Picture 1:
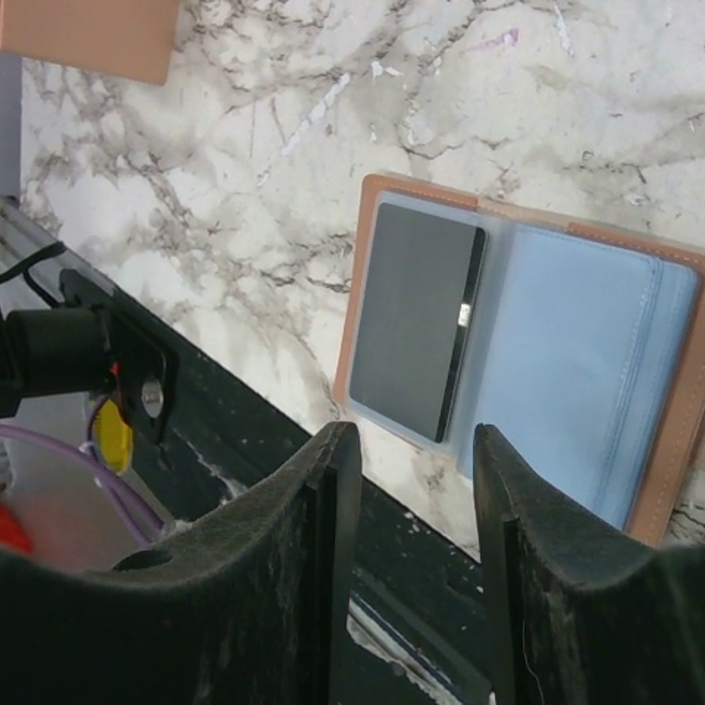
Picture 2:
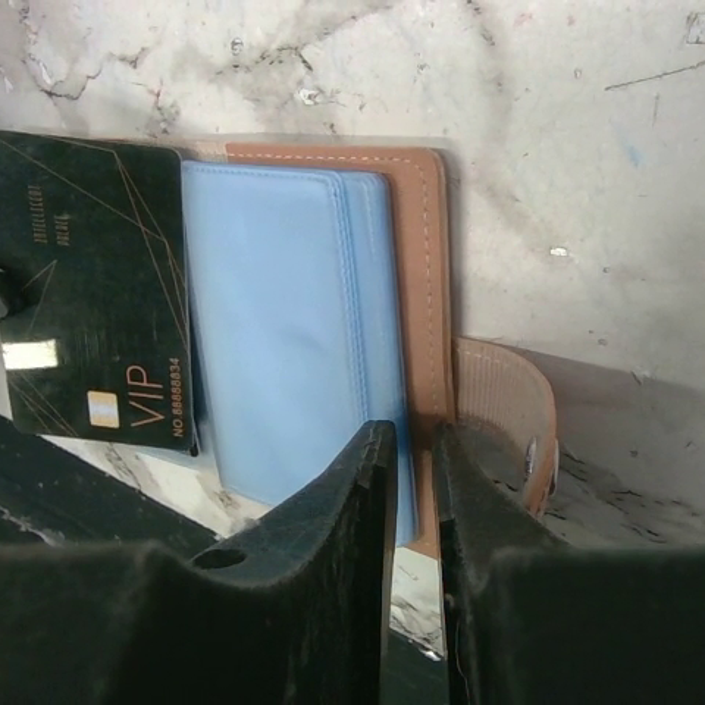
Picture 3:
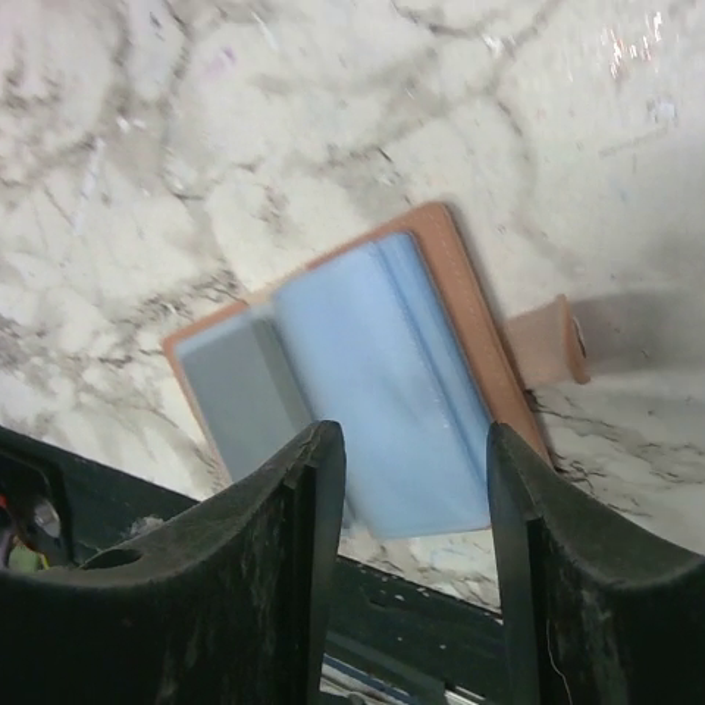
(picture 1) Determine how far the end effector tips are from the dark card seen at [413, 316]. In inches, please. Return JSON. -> {"value_in": 4}
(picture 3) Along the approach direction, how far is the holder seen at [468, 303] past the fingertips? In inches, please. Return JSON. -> {"value_in": 2}
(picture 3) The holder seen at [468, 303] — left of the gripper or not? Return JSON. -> {"value": false}
